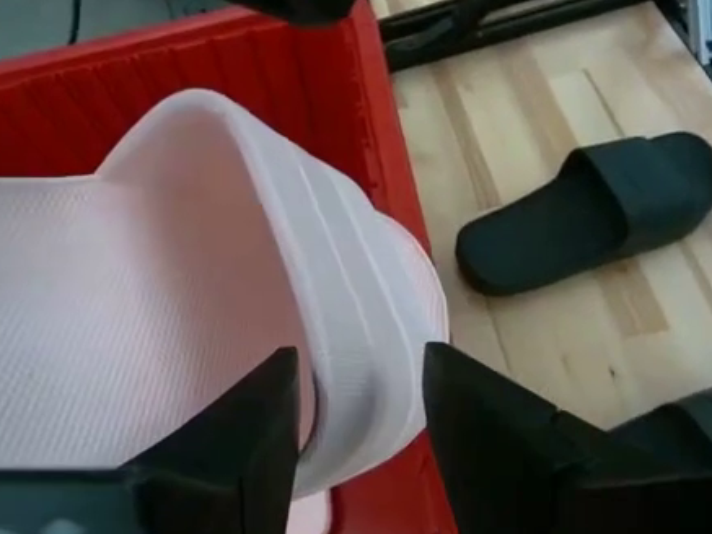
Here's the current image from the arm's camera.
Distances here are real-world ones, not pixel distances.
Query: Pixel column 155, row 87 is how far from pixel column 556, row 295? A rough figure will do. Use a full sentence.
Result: Pixel column 556, row 295 and pixel column 155, row 87 sit about 39 centimeters from each other.
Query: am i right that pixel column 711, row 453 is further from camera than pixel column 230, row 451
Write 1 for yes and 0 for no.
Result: 1
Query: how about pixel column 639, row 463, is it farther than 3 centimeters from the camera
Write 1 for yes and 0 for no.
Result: 1
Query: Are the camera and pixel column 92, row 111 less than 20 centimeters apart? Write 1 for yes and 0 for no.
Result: 0
